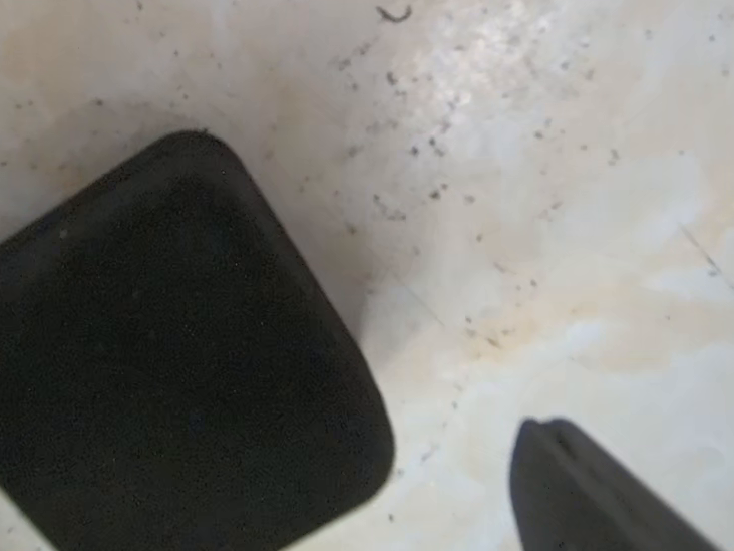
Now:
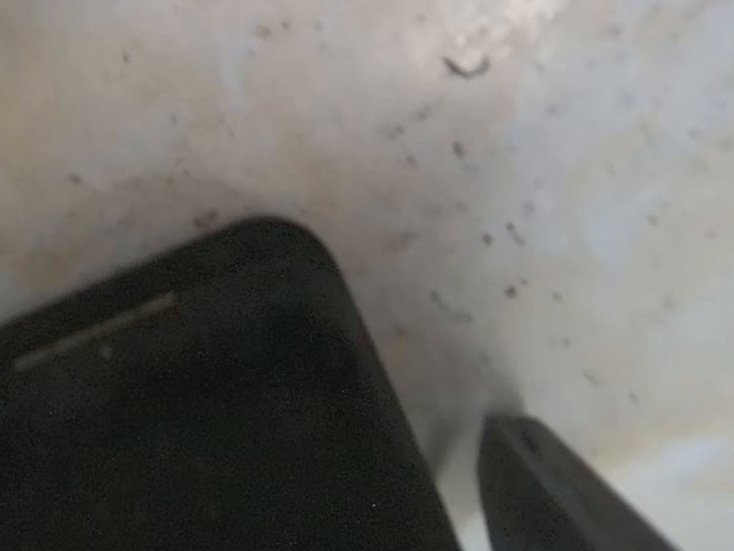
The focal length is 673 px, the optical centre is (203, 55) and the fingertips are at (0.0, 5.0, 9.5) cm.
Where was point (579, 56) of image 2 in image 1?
[476, 6]
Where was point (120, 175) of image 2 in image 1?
[134, 99]
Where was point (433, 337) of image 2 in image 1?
[376, 234]
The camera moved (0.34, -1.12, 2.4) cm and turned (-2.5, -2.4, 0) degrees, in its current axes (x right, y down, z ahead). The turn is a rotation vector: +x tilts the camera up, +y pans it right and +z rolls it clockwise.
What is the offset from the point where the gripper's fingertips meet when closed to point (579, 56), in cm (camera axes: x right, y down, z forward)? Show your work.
Same point in image 1: (476, 6)
Lens distortion: small
Corrected for the turn = (476, 6) rotated by (2.5, 2.4, 0) degrees = (511, -25)
Shift in y = -25 - 56 = -81 px
Pixels from centre = -25 - 55 = -80 px
Depth = (focal length * move down - pixels from centre * move ahead) / shift = (673 * (-1.12) - (-80) * 2.4) / (-81) = (-753.76 - (-192)) / (-81) = -561.76 / (-81) = 6.9 cm
Right of the camera = (x - centre x) * depth / focal length = (579 - 203) * 6.9 / 673 = 3.9 cm
Down from the camera = (y - centre y) * depth / focal length = (56 - 55) * 6.9 / 673 = 0.0 cm
From the fingertips = (right, down, depth) - fingertips = (3.9, 0.0, 6.9) - (0.0, 5.0, 9.5) = (3.9, -5.0, -2.6) cm
Between the fingers? no
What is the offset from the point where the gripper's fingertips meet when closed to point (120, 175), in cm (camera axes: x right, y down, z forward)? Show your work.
Same point in image 1: (134, 99)
Lens distortion: small
Corrected for the turn = (134, 99) rotated by (2.5, 2.4, 0) degrees = (162, 69)
Shift in y = 69 - 175 = -106 px
Pixels from centre = 69 - 55 = 14 px
Depth = (focal length * move down - pixels from centre * move ahead) / shift = (673 * (-1.12) - 14 * 2.4) / (-106) = (-753.76 - 33.6) / (-106) = -787.36 / (-106) = 7.4 cm
Right of the camera = (x - centre x) * depth / focal length = (120 - 203) * 7.4 / 673 = -0.9 cm
Down from the camera = (y - centre y) * depth / focal length = (175 - 55) * 7.4 / 673 = 1.3 cm
From the fingertips = (right, down, depth) - fingertips = (-0.9, 1.3, 7.4) - (0.0, 5.0, 9.5) = (-0.9, -3.7, -2.1) cm
Between the fingers? no
